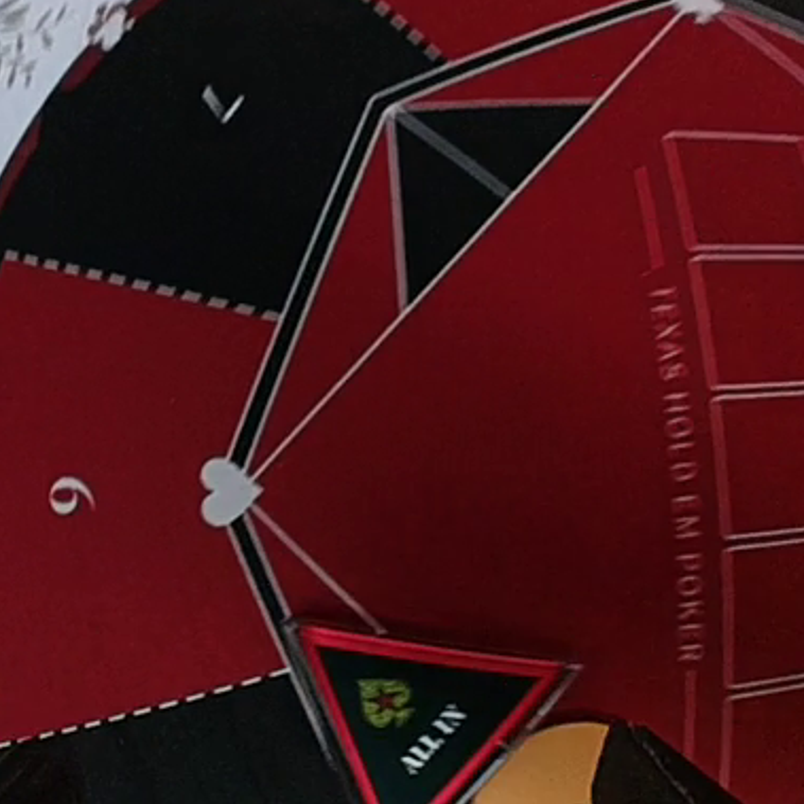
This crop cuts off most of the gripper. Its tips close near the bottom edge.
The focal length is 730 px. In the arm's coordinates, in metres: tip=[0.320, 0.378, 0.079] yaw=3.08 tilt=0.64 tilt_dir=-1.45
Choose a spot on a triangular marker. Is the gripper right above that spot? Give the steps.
Triangular marker: pixel (421, 715)
Spot straight below the gripper: (373, 687)
Error right in the image: about 0.010 m
Error up in the image: about -0.007 m
Image right, in the arm's axes = (cos(yaw), sin(yaw)) = (cos(3.08), sin(3.08)) = (-0.998, 0.062)
Image up, in the arm's axes = (-sin(yaw), cos(yaw)) = (-0.062, -0.998)
Move = error right * image right + error up * image up = 0.010 * (-0.998, 0.062) + (-0.007) * (-0.062, -0.998) = (-0.010, 0.008) m
New position = tip + move = (0.320, 0.378) + (-0.010, 0.008) = (0.310, 0.386) m
Length of the move = sqrt((-0.010)^2 + 0.008^2) = 0.013 m
Lined up (within 0.02 m)? 0.013 < 0.02, so yes
